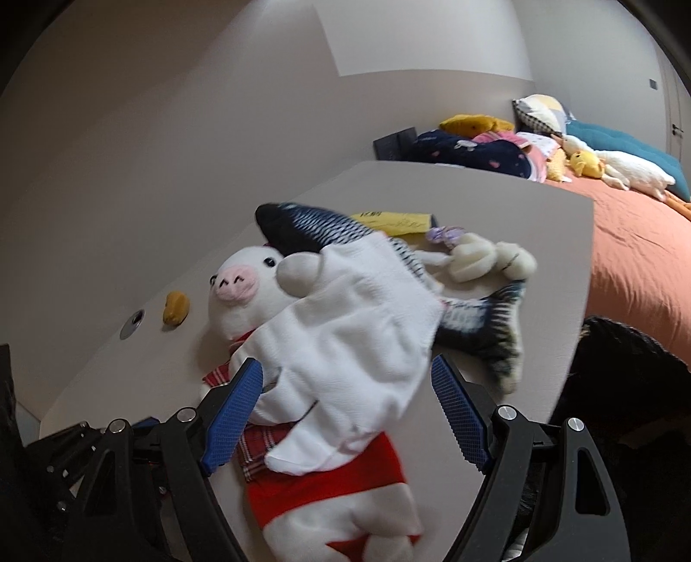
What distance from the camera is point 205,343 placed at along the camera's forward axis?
0.244m

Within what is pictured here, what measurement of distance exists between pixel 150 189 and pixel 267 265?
1.033 feet

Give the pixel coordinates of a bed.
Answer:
(639, 259)

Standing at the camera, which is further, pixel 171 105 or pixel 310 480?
pixel 171 105

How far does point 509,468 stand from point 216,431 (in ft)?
0.287

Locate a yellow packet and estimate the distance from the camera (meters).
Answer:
[392,221], 0.285 meters

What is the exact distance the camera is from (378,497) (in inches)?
3.72

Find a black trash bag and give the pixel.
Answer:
[625, 390]

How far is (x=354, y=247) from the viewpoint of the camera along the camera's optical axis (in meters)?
0.147

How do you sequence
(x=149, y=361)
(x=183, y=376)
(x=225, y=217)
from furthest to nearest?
(x=225, y=217)
(x=149, y=361)
(x=183, y=376)

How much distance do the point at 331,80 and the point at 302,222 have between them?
17.58 inches

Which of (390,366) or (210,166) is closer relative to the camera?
(390,366)

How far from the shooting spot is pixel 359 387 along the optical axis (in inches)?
5.03

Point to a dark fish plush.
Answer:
[310,229]

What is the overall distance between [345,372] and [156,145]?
432 millimetres

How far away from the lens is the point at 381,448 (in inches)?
4.93

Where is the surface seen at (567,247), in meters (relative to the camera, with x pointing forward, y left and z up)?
(0.202, -0.229, 0.045)

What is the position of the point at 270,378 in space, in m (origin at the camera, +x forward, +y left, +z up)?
(0.125, 0.039, -0.044)

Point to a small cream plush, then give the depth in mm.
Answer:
[489, 257], 195 mm

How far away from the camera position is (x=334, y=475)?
0.371 feet

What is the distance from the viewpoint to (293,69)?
371 millimetres

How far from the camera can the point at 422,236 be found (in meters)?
0.277

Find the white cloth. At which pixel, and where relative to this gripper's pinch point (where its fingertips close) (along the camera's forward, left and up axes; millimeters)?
[350,346], offset (6, -1, 8)
